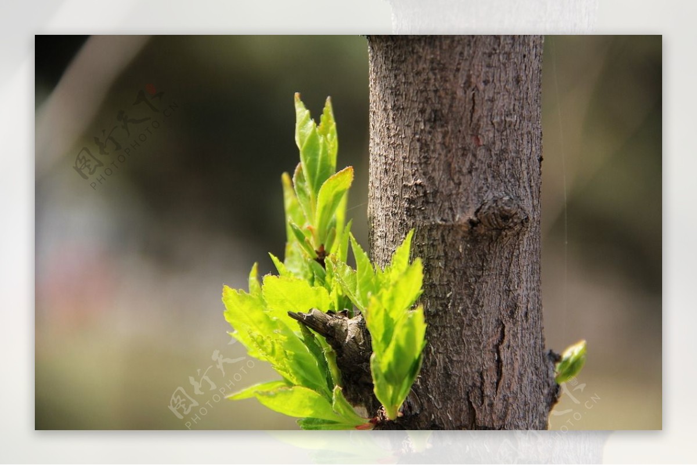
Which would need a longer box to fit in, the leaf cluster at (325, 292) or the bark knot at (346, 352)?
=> the leaf cluster
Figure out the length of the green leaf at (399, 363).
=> 1.4 inches
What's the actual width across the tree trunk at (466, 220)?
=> 2.3 inches
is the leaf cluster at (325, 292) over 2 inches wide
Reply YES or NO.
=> YES
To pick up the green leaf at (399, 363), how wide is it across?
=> 0.6 inches
